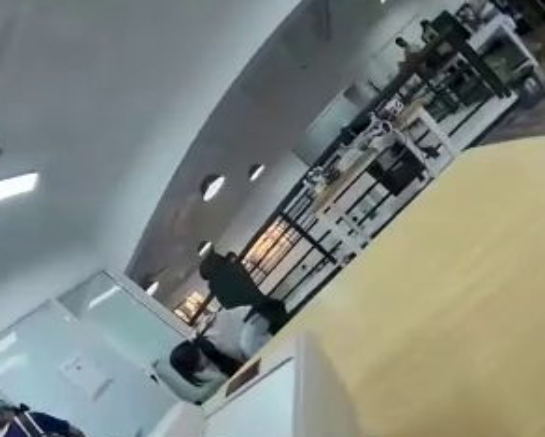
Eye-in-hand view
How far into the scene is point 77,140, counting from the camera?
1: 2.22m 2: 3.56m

2

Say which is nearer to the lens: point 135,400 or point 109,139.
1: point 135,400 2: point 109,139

1

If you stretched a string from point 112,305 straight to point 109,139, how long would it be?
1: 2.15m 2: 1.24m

1

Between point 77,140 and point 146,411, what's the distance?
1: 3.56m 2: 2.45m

1

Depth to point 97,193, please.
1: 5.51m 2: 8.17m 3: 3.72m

3

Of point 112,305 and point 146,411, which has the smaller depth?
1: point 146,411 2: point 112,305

1

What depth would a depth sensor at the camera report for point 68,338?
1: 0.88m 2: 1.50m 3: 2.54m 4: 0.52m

3

